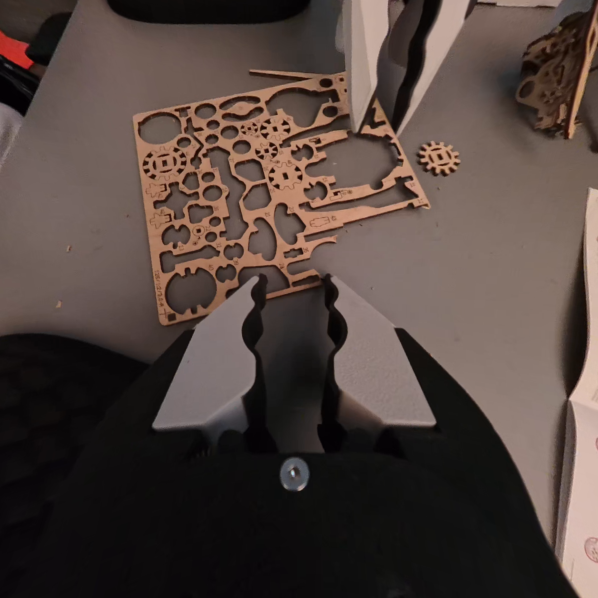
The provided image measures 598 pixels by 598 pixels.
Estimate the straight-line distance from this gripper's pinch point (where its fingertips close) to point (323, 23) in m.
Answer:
0.244

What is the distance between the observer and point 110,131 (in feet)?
0.608

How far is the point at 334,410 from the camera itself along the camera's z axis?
0.075 m

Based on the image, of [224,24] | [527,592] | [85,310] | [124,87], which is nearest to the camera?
[527,592]

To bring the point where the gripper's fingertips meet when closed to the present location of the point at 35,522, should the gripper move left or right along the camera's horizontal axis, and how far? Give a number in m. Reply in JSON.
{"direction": "left", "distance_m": 0.107}

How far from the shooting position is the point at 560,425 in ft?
0.447

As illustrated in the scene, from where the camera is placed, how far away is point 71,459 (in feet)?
0.361

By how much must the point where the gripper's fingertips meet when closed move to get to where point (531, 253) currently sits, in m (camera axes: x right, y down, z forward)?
(0.154, -0.017, 0.012)

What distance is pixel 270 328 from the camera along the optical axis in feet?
0.485

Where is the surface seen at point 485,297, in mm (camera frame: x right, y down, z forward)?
(116, -1, 156)

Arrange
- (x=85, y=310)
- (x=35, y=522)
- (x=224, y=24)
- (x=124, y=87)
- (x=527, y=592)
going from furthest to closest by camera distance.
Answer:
(x=224, y=24), (x=124, y=87), (x=85, y=310), (x=35, y=522), (x=527, y=592)

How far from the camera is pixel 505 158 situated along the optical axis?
0.186m

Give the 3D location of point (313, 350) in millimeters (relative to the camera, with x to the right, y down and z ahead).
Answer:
(9, 30, 145)

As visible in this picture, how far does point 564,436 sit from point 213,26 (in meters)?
0.390

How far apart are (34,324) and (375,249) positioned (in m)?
0.209

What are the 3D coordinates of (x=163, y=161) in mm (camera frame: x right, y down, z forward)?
(-96, -97, 177)

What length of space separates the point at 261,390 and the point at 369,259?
115mm

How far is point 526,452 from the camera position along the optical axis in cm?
13.2

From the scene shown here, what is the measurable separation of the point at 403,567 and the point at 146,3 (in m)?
0.365

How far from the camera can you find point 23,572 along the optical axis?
98 mm

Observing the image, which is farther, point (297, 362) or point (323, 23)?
point (323, 23)

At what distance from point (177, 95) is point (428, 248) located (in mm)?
222

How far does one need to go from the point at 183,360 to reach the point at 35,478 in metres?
0.099

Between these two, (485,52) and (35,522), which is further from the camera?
(485,52)

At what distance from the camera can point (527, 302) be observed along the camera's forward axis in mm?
155

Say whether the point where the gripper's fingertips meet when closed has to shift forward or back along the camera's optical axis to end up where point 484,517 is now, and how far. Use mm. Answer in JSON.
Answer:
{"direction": "back", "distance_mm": 106}

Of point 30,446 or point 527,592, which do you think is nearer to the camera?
point 527,592
